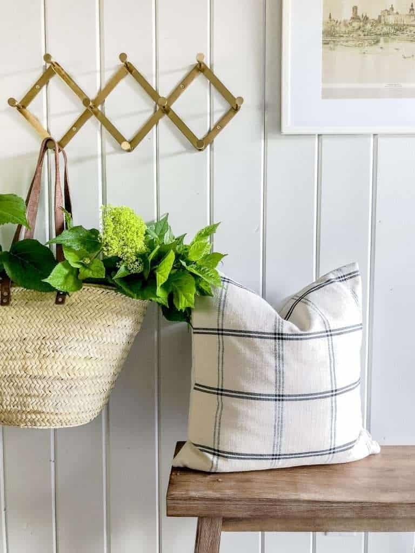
### Could you estimate how far the plaid throw pillow at (x=278, y=378) is from the camera? Answer in a sentence.
Relative to the camera, the plaid throw pillow at (x=278, y=378) sits at a depth of 5.8 ft.

### I want to know how far the lime green flower cluster at (x=123, y=235) is from the camera. Answer in a sentence.
In this image, the depth of the lime green flower cluster at (x=123, y=235) is roughly 5.7 ft.

### Where along the depth axis is pixel (x=36, y=106), counting from the camera? Answer in a sentence.
In this image, the depth of pixel (x=36, y=106) is roughly 6.5 ft.

